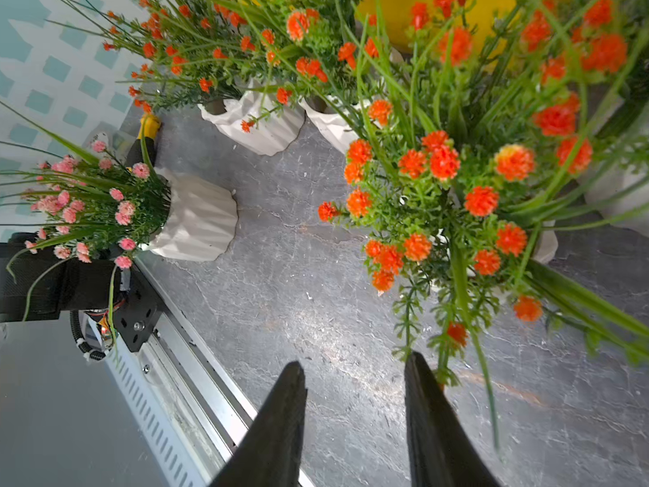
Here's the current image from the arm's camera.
Q: What's the spacing between the jaw tips and the orange-blossom plant located at (445, 187)? Reply in plain English.
A: Roughly 0.068 meters.
